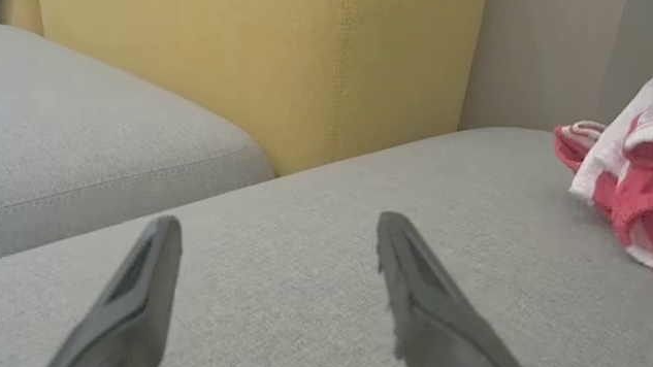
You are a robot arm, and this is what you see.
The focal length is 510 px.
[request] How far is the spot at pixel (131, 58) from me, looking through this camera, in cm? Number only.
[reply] 93.0
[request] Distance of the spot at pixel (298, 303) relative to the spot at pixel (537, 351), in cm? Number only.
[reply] 11.1
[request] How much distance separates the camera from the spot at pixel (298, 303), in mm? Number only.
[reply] 250
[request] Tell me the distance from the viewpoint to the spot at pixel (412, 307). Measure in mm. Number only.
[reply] 82
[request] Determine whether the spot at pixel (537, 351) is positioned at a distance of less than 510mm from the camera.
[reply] Yes
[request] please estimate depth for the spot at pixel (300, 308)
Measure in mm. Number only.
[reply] 247
